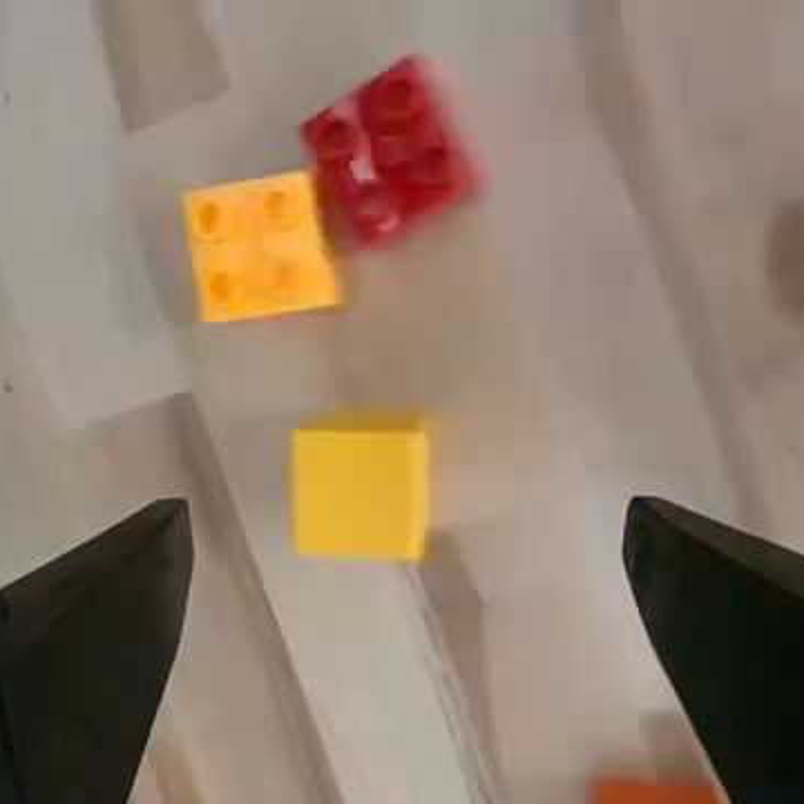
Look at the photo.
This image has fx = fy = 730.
(1) After a left-right flip of the image, is the orange brick at 262,249 to the left or right of the red brick at 391,148?
[A] right
[B] left
Solution: [A]
(2) If this photo were mirrored left-to-right, would the red brick at 391,148 then appear to the right of the orange brick at 262,249?
[A] no
[B] yes
Solution: [A]
